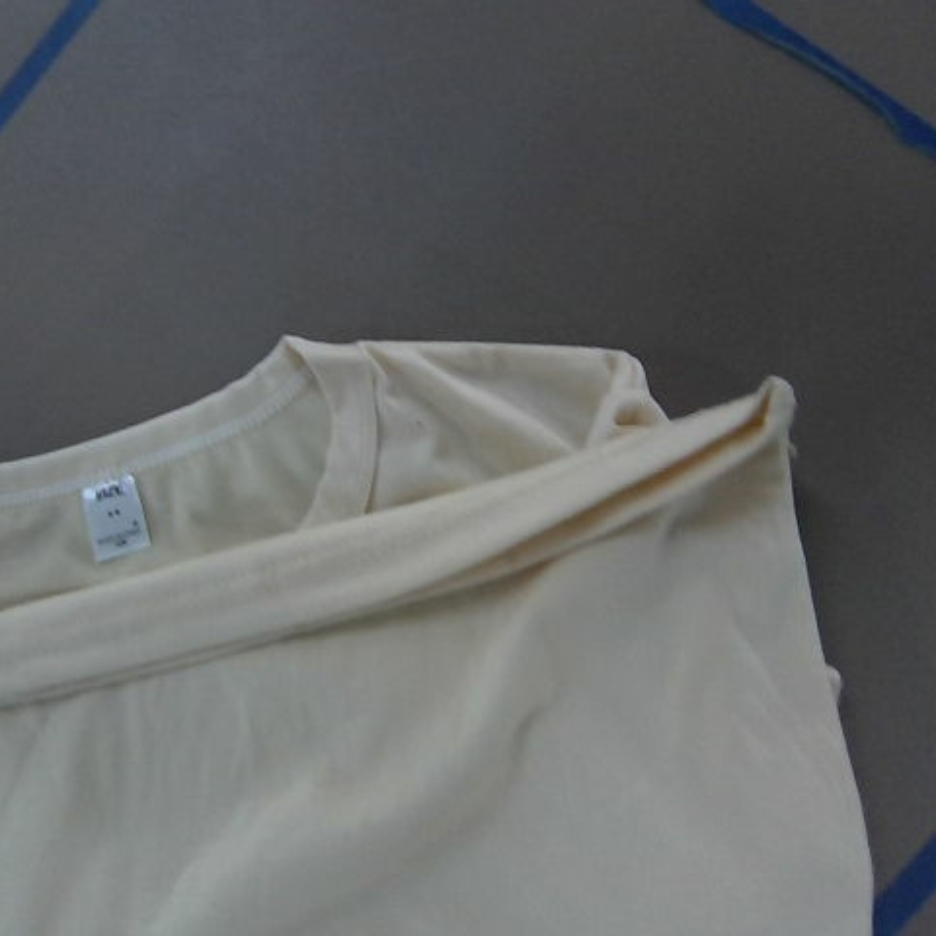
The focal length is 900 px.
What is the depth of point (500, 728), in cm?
28.4
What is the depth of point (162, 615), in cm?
30.6
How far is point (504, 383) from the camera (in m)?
0.298
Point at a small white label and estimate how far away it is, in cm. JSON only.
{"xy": [112, 502], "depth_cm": 31.7}
